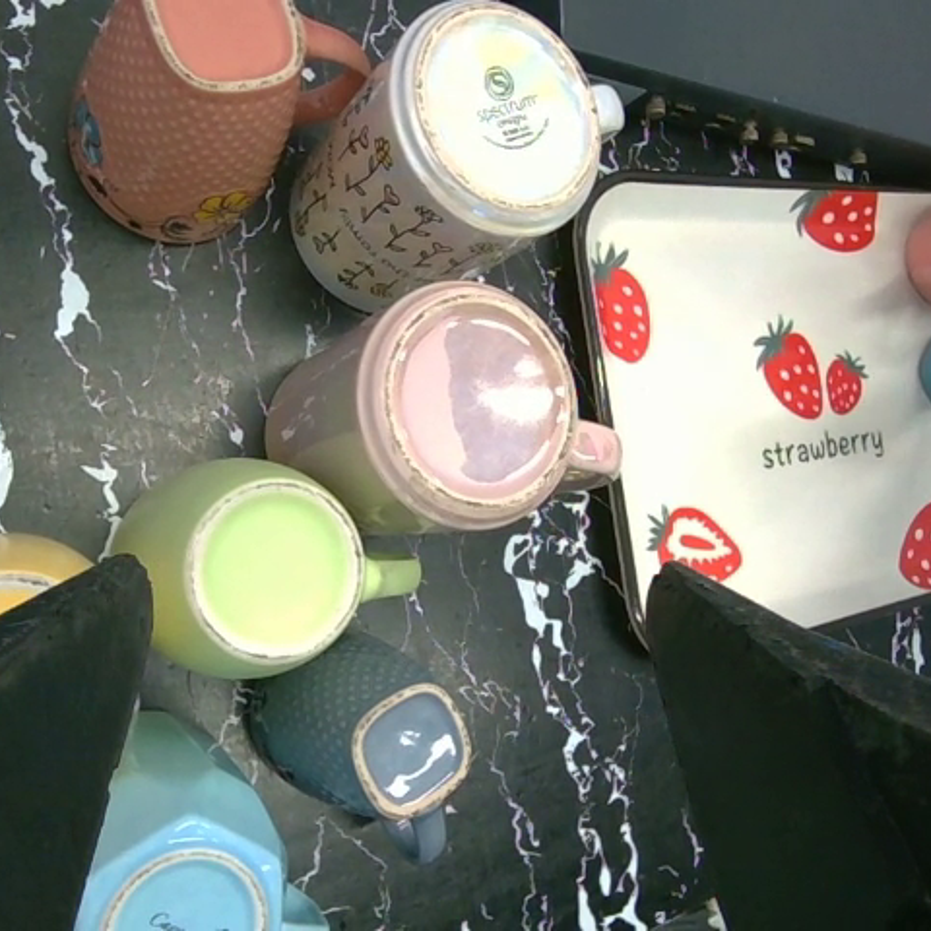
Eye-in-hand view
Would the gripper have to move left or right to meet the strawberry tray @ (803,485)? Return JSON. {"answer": "right"}
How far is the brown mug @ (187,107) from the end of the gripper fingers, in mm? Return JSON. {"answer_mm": 193}
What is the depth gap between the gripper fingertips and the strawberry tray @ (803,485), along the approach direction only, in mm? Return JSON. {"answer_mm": 231}
